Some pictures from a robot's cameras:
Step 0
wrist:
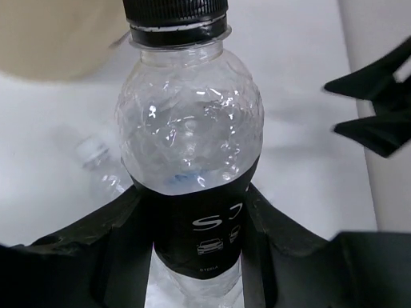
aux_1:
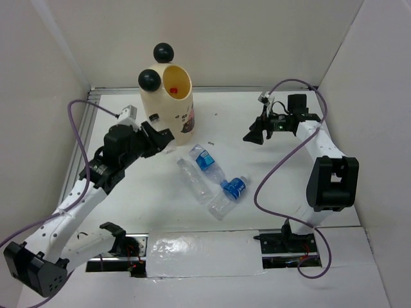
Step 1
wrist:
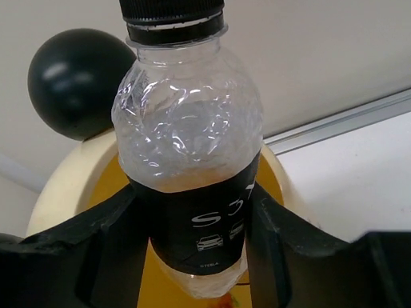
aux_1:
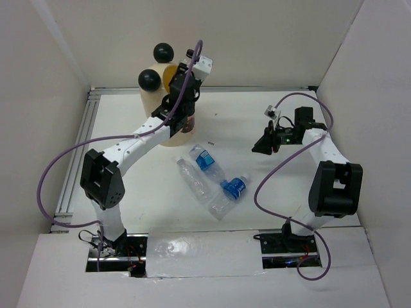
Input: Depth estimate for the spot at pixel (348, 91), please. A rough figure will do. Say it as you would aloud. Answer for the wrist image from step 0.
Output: four hundred eighteen millimetres
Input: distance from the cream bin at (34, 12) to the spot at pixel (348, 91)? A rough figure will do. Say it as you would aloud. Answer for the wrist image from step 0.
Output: three hundred seventy-two millimetres
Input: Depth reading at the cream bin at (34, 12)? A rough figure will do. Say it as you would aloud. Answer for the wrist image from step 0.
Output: two hundred thirty-one millimetres
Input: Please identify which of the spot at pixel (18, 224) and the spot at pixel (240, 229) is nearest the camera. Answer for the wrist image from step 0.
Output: the spot at pixel (240, 229)
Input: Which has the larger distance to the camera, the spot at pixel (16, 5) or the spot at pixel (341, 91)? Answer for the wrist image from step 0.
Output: the spot at pixel (341, 91)
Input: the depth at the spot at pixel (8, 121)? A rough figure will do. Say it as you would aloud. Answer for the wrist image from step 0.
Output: three hundred thirty-two millimetres
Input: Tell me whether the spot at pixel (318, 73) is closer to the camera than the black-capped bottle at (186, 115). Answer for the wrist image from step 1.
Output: no
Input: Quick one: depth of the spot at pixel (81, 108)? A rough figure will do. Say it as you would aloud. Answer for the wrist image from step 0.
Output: three hundred eighty millimetres
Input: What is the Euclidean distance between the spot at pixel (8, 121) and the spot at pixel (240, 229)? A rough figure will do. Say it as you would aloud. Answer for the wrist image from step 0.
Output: three hundred thirty-three millimetres
